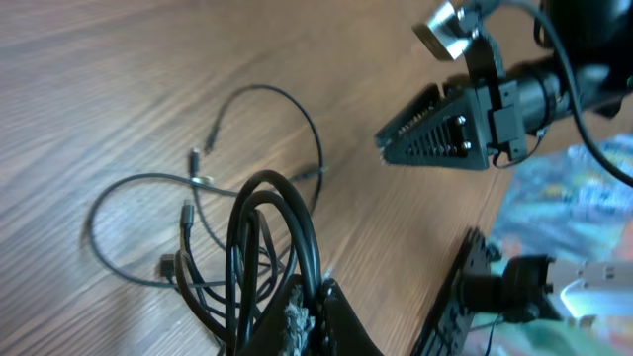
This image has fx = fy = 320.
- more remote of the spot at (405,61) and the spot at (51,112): spot at (405,61)
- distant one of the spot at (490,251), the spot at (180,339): spot at (490,251)
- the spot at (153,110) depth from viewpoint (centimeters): 34.8
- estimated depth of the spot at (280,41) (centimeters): 48.1
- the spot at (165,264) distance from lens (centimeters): 31.9
